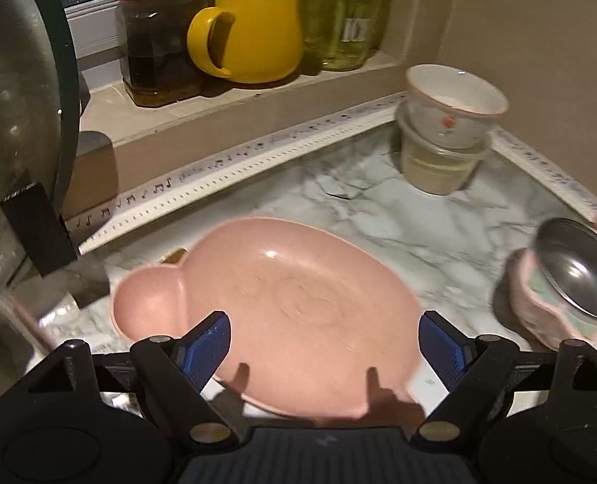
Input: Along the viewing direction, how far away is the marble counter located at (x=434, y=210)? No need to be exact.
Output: 41 cm
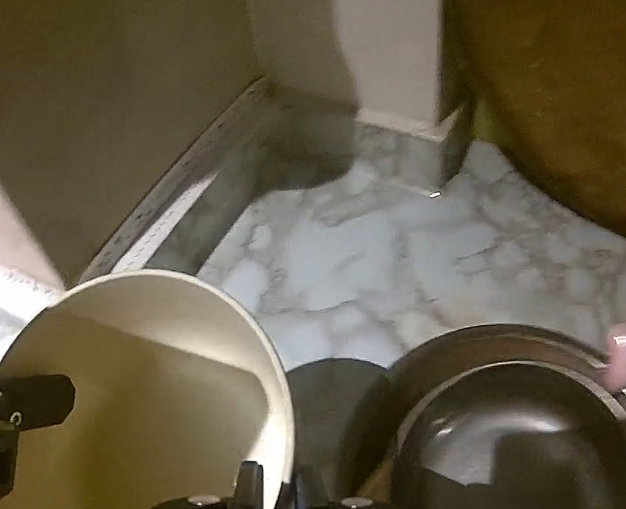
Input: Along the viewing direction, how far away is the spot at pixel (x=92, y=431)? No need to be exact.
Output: 18 cm
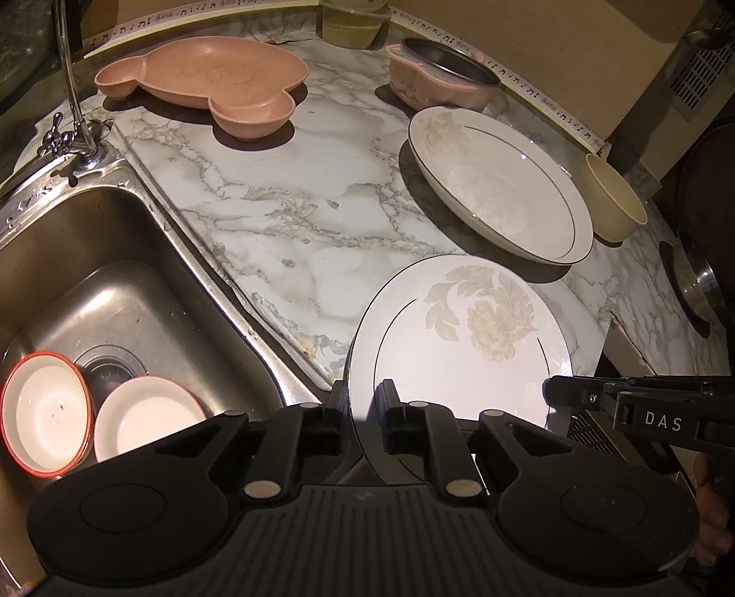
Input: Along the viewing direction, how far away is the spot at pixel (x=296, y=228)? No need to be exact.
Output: 23 cm
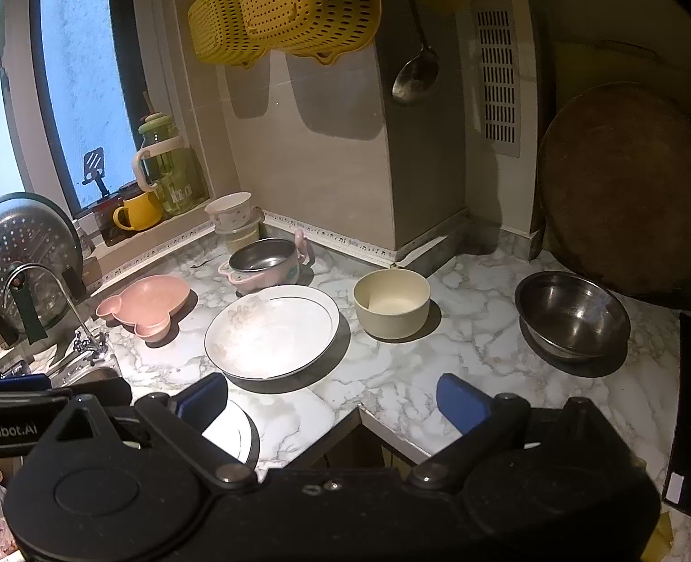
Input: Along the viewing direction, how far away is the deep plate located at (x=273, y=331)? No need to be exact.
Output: 50 cm
